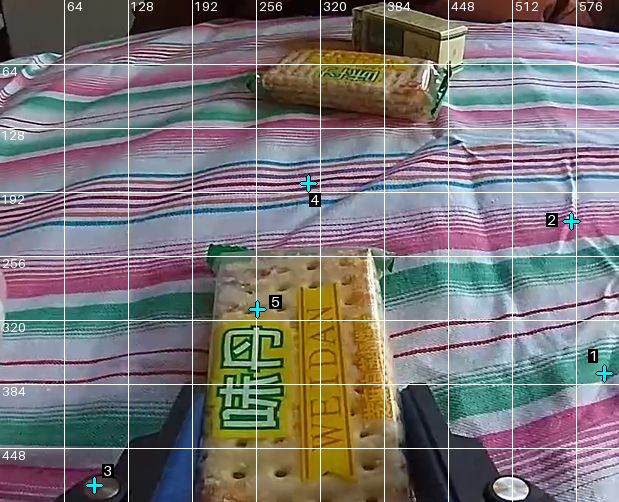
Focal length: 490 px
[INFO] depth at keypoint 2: 18.0cm
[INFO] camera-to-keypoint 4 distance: 20.7cm
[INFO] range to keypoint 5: 13.2cm
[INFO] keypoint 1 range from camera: 12.6cm
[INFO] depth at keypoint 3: 7.3cm
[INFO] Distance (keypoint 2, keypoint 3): 18.9cm
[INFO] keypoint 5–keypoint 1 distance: 10.7cm
